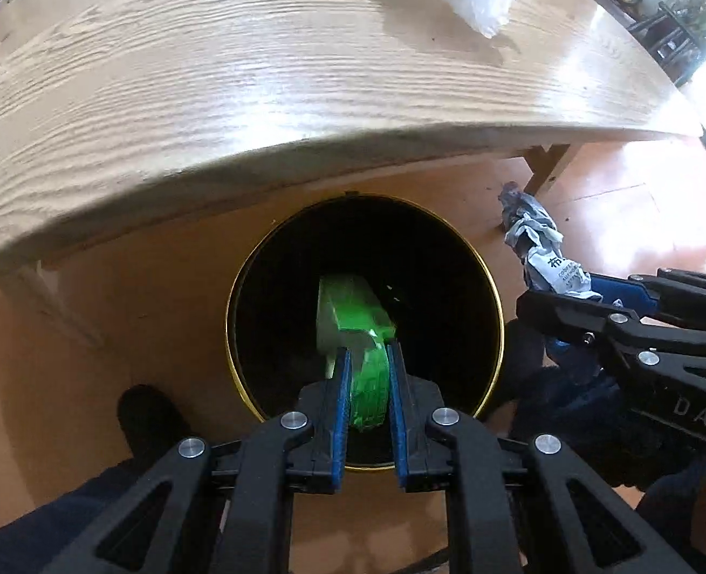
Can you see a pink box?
No
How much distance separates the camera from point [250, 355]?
25.9 cm
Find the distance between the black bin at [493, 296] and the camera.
28.5 cm
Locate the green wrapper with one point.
[358, 323]
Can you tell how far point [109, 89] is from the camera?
7.6 cm
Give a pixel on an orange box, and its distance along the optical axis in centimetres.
I don't see any orange box in this image.
